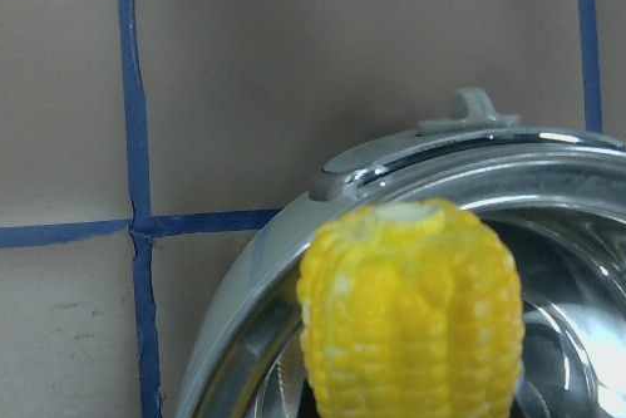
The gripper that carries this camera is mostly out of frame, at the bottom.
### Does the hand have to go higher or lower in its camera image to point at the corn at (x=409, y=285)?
up

